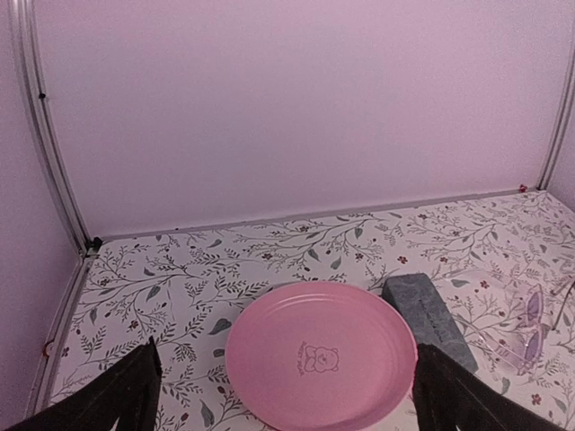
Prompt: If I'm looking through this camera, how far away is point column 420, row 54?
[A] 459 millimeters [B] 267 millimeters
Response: [A]

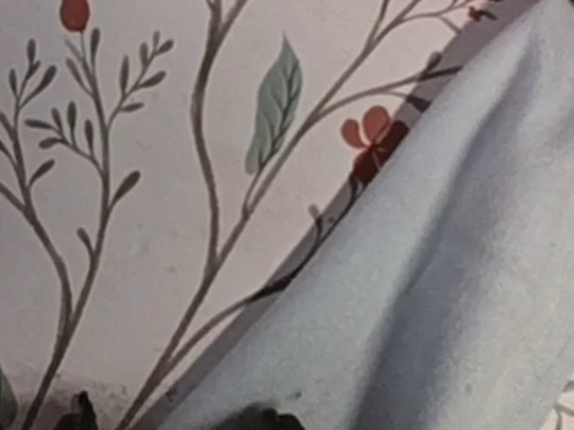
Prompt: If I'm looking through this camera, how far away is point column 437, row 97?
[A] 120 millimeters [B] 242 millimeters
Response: [A]

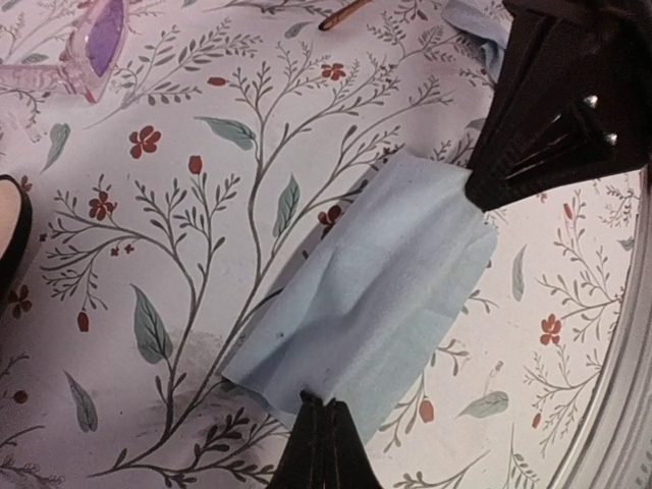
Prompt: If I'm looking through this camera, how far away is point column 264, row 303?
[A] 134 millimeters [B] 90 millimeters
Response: [A]

